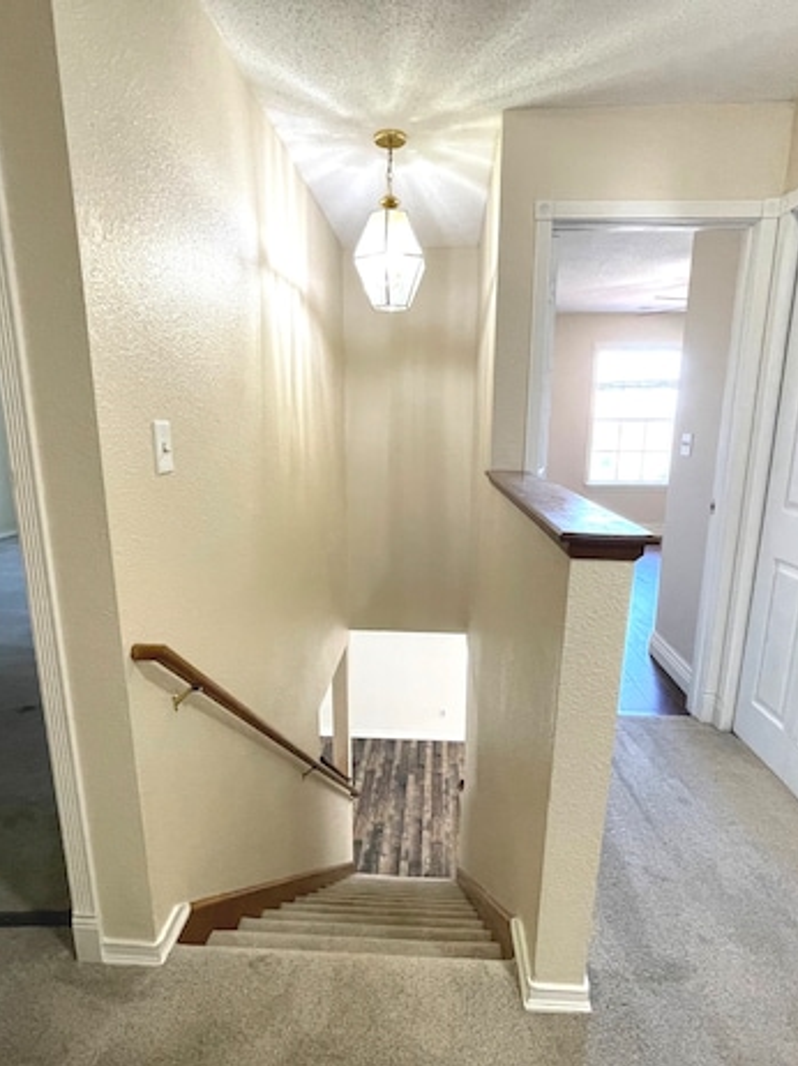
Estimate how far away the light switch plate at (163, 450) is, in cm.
133.3
